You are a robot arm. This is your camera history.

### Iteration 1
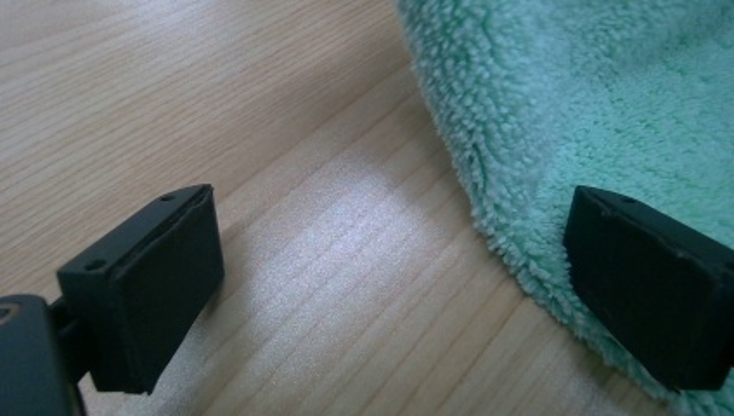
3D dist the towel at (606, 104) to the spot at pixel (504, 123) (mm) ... 41
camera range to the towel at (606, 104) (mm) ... 105
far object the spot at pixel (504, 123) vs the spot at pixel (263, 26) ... spot at pixel (263, 26)
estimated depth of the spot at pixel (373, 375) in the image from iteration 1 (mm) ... 88

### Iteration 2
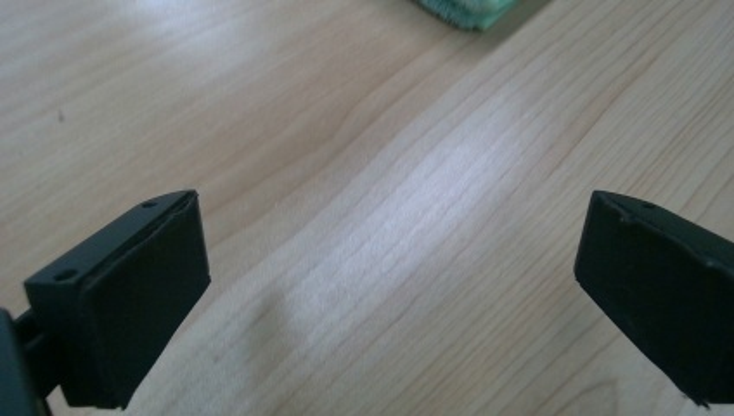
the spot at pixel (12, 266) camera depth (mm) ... 130
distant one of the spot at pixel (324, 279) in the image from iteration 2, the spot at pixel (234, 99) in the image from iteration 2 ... spot at pixel (234, 99) in the image from iteration 2
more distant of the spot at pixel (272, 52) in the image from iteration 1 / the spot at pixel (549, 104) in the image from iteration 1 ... spot at pixel (272, 52) in the image from iteration 1
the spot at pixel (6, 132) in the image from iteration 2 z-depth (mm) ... 155
